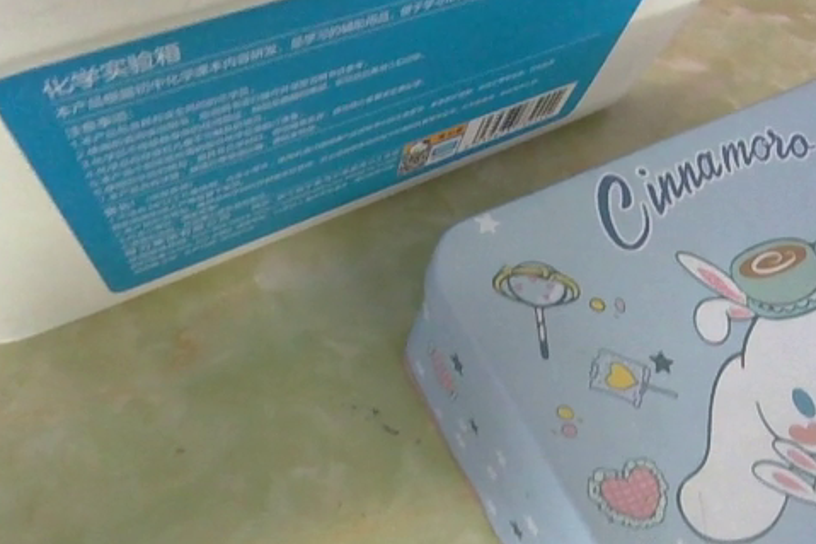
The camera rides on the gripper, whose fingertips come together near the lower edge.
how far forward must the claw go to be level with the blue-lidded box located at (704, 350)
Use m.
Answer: Looks like 0.082 m.
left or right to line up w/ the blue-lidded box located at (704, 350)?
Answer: Right!
